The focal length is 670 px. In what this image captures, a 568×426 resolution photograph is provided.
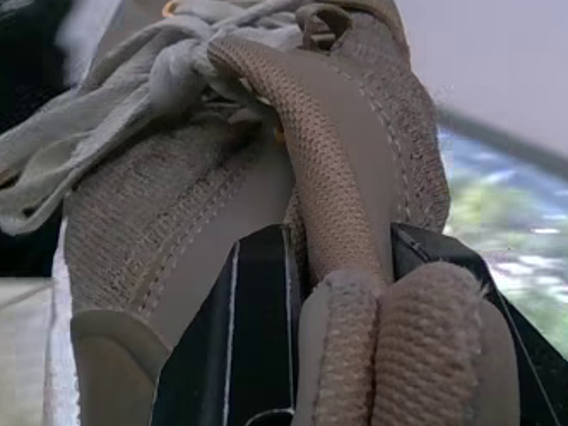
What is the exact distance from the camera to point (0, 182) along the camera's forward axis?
0.146m

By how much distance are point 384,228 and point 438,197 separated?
3.5 centimetres

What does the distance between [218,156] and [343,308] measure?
5.9 centimetres

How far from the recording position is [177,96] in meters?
0.124

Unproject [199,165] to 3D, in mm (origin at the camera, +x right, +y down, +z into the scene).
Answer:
(-15, -9, 121)

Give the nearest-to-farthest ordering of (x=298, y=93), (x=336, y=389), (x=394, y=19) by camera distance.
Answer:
(x=336, y=389) → (x=298, y=93) → (x=394, y=19)

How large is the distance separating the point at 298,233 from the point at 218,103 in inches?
1.65

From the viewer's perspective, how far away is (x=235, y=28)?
0.450 feet

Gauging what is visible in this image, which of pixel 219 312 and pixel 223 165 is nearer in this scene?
pixel 219 312

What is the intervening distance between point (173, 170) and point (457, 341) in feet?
0.247

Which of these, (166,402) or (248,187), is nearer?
(166,402)

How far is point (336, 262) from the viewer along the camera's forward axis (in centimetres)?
8.1

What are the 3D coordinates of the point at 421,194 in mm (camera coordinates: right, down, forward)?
(23, -3, 114)

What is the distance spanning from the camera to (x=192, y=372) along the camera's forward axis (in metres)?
0.063

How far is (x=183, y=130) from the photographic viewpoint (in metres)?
0.127

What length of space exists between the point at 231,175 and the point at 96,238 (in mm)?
28

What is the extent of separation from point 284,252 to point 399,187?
1.36 inches

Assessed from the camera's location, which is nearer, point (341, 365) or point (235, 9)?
point (341, 365)

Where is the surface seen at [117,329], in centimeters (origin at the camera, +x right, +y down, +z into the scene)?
(-2.7, 1.9, 10.8)

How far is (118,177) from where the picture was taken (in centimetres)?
12.8

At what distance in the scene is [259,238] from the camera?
82 mm

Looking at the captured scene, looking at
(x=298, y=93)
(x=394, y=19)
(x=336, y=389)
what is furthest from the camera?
(x=394, y=19)

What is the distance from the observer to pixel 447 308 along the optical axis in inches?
2.44
